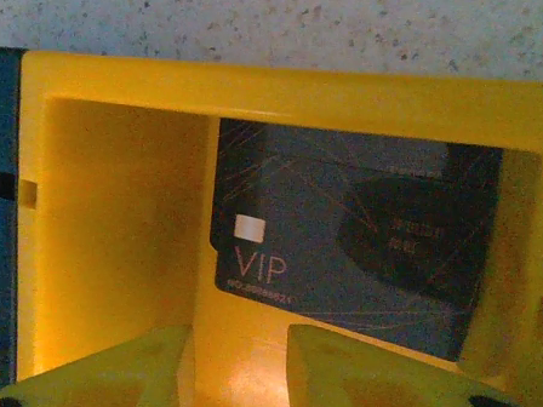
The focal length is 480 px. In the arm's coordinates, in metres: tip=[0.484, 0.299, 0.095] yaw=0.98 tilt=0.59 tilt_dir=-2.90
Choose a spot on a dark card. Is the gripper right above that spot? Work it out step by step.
Dark card: at (329, 228)
Where the gripper would land: (336, 261)
Gap right in the image ≈ -0.001 m
Gap up in the image ≈ 0.011 m
Image right, in the arm's axes = (cos(yaw), sin(yaw)) = (cos(0.98), sin(0.98)) = (0.557, 0.830)
Image up, in the arm's axes = (-sin(yaw), cos(yaw)) = (-0.830, 0.557)
Move = gap right · image right + gap up · image up = -0.001 · (0.557, 0.830) + 0.011 · (-0.830, 0.557) = (-0.010, 0.005) m
New position = tip + move = (0.484, 0.299) + (-0.010, 0.005) = (0.474, 0.304) m
Length of the move = √((-0.010)² + 0.005²) = 0.011 m
Lined up (within 0.02 m)? 0.011 < 0.02, so yes
